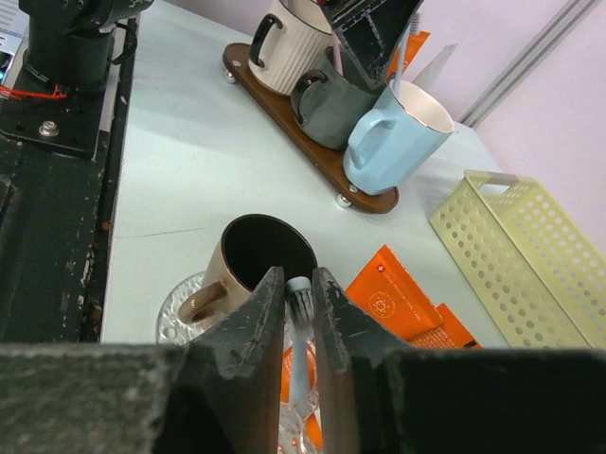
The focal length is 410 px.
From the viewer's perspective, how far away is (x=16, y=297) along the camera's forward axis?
0.251 meters

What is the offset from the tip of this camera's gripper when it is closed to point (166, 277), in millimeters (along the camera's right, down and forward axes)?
(-104, 22, 165)

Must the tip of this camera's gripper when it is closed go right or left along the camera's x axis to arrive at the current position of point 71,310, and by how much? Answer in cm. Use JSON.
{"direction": "left", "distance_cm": 14.9}

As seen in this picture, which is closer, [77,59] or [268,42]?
[77,59]

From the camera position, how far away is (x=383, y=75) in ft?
1.108

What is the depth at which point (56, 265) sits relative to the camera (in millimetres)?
276

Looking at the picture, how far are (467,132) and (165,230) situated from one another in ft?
2.427

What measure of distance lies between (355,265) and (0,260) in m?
0.304

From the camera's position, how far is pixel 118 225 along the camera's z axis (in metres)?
0.323

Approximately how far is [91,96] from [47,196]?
0.417 feet

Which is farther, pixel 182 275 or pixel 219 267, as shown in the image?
pixel 182 275

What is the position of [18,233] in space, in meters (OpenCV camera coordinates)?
(-0.196, 0.004, 0.276)

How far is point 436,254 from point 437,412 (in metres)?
0.512

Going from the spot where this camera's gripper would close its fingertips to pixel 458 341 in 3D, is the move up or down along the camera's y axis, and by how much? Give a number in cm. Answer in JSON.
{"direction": "down", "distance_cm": 3.7}

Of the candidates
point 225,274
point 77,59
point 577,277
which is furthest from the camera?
point 577,277

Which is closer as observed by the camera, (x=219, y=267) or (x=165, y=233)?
(x=219, y=267)

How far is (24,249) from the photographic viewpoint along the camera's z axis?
271 mm

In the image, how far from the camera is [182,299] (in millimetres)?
308

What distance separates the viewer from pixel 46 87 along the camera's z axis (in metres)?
0.360

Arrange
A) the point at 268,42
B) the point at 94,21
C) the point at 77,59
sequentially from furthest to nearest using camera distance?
the point at 268,42
the point at 77,59
the point at 94,21

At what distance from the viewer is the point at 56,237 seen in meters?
0.288

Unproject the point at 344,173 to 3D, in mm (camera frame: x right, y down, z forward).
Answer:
(48, -63, 480)

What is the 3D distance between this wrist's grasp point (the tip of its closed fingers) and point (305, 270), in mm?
127

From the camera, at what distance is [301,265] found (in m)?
0.280

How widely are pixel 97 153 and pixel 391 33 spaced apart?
0.264m

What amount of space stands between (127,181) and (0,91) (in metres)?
0.124

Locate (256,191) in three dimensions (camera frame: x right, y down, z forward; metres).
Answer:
(-0.049, -0.037, 0.426)
